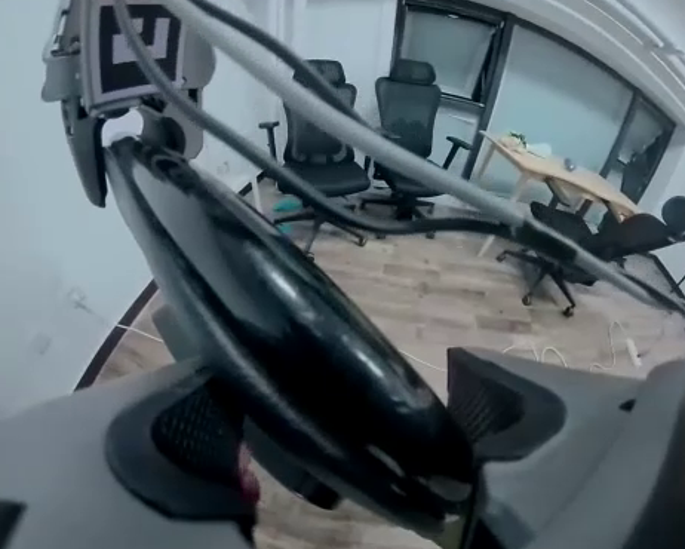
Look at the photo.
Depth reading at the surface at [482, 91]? 1.44 m
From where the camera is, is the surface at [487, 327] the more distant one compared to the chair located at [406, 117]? no
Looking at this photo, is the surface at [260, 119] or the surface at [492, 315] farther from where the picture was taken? the surface at [260, 119]
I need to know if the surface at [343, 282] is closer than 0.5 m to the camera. no
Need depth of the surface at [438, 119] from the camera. 1.69 m
